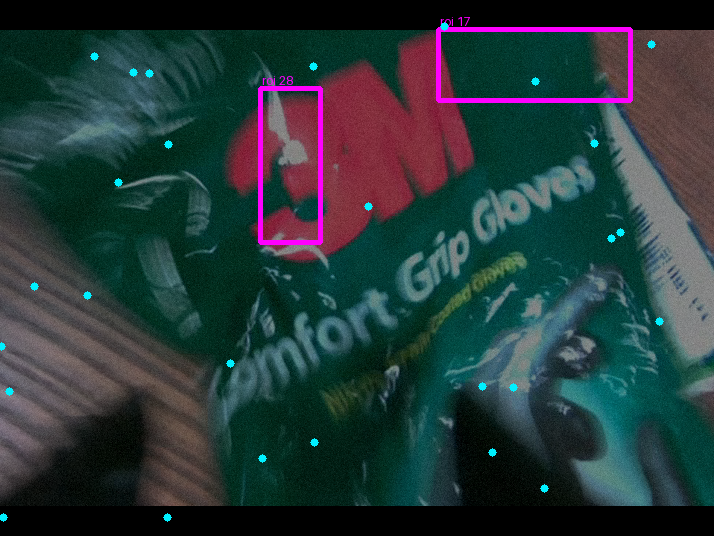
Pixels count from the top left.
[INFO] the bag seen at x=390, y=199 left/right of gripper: right
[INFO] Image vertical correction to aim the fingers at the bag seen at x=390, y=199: up
